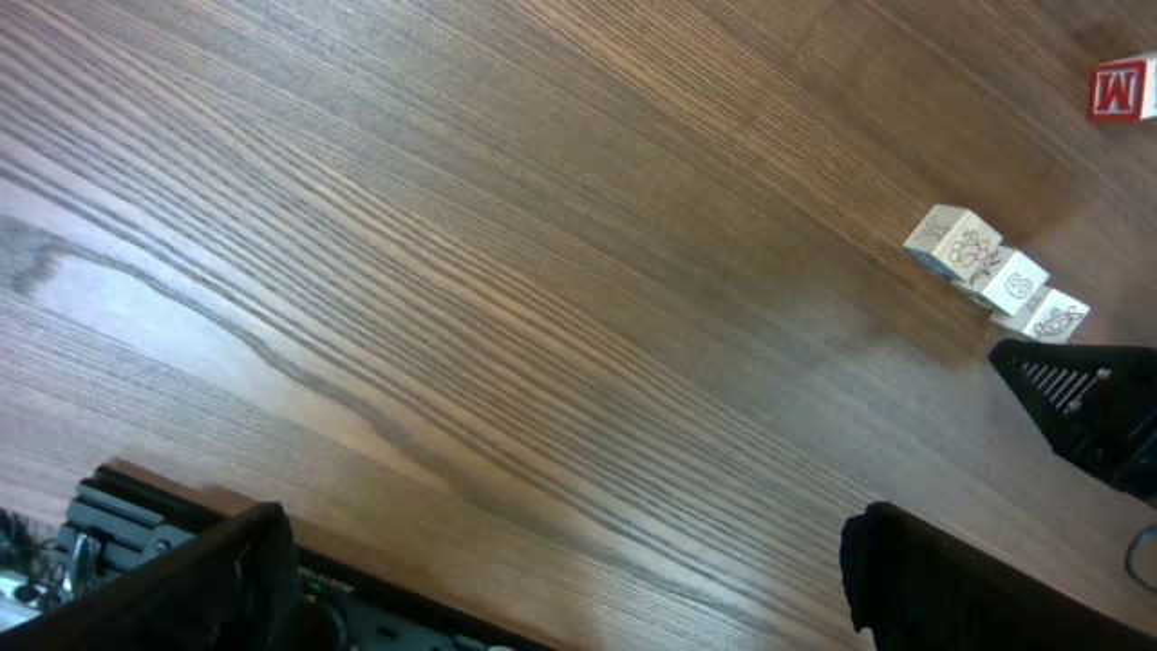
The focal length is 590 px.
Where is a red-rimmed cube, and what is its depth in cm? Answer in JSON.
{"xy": [1123, 84], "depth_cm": 31.5}
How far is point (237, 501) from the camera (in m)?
0.370
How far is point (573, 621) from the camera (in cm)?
41.8
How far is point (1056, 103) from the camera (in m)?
0.333
